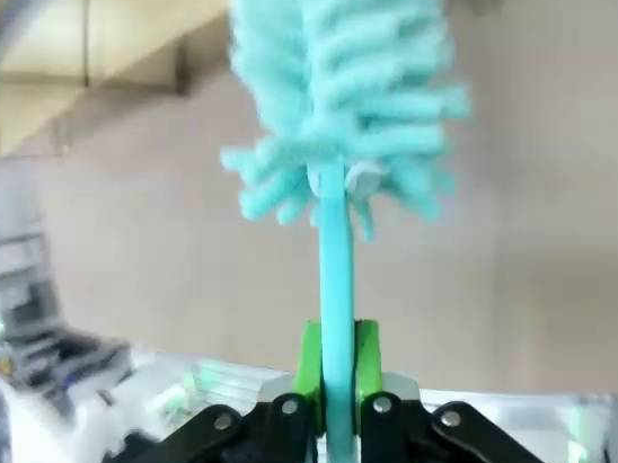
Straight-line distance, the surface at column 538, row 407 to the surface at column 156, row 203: 26 in.
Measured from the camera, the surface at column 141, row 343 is 28 in away.
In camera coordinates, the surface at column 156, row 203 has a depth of 24 in.
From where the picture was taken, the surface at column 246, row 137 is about 20 in away.
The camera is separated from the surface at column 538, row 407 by 19 in.
